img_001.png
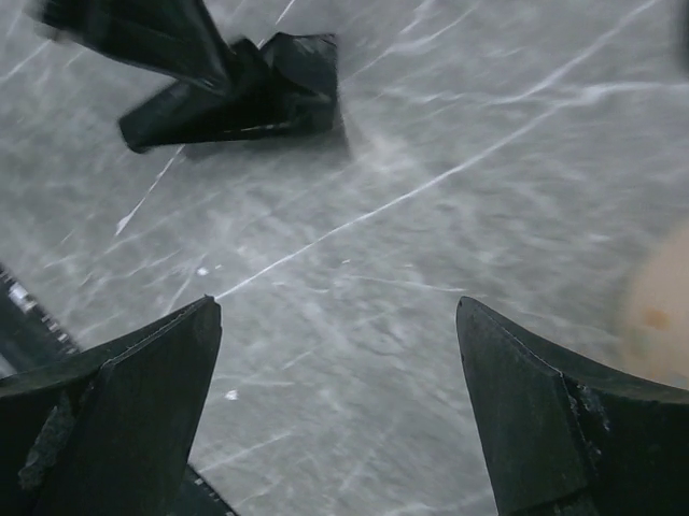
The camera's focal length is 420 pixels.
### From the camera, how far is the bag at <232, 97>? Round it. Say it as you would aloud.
thirty centimetres

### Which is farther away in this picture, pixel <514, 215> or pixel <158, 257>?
pixel <158, 257>

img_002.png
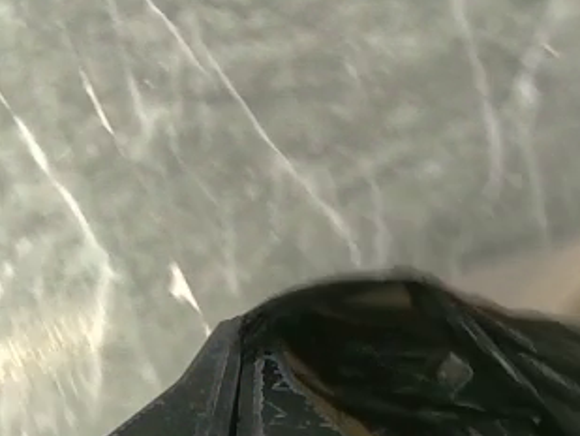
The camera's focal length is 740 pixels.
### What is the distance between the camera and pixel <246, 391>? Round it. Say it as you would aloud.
ten centimetres

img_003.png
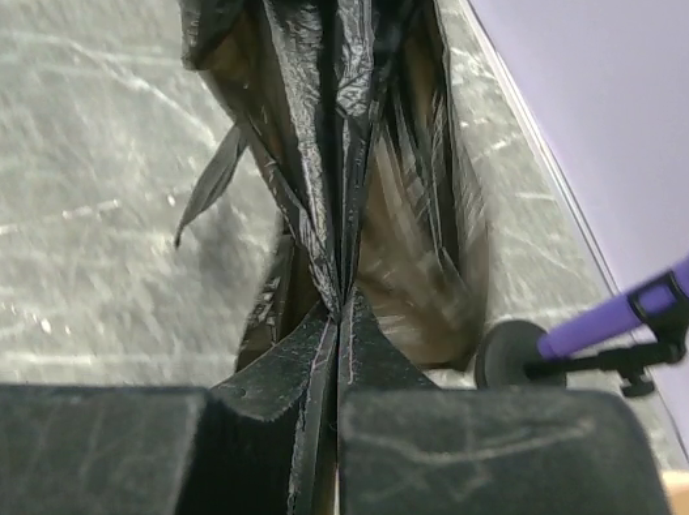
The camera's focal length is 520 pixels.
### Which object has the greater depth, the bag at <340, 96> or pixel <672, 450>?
pixel <672, 450>

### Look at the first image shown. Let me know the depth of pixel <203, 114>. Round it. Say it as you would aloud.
thirty centimetres

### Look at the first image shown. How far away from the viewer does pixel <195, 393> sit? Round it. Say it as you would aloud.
thirteen centimetres

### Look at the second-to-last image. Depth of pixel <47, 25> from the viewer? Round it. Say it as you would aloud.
forty centimetres

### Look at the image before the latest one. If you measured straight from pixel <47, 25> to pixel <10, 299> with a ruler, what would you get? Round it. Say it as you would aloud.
fifteen centimetres

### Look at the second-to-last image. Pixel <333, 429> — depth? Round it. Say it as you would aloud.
nine centimetres

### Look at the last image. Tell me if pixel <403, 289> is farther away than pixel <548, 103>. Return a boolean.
false

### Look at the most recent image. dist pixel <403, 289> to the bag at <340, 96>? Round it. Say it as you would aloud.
six centimetres

